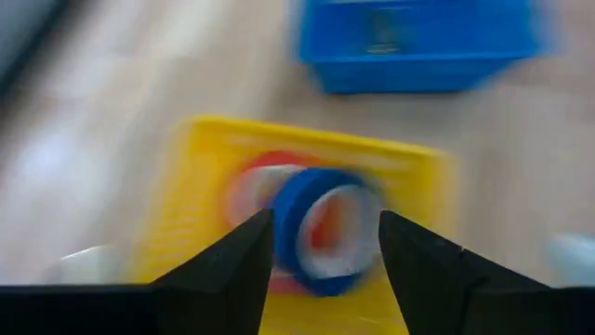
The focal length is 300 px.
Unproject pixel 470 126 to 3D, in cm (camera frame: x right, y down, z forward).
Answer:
(13.1, -3.4, 22.9)

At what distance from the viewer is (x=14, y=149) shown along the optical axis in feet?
0.829

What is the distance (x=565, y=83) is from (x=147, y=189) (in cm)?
33.8

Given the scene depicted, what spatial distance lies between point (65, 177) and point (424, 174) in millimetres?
269

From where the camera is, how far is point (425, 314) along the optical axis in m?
0.075

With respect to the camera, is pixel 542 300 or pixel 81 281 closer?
pixel 542 300

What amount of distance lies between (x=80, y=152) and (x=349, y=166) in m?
0.221

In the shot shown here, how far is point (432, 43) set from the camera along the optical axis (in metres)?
0.254

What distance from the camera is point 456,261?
0.068 m

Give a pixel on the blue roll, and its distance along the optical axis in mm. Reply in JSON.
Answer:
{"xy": [320, 228], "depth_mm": 150}

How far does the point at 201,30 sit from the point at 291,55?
92mm

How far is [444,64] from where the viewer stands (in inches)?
7.71

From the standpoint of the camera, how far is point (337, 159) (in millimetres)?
184

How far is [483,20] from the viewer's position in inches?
8.98

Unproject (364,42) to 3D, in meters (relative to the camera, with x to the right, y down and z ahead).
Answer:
(0.056, -0.111, 0.260)

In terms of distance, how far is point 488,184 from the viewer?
0.213 meters
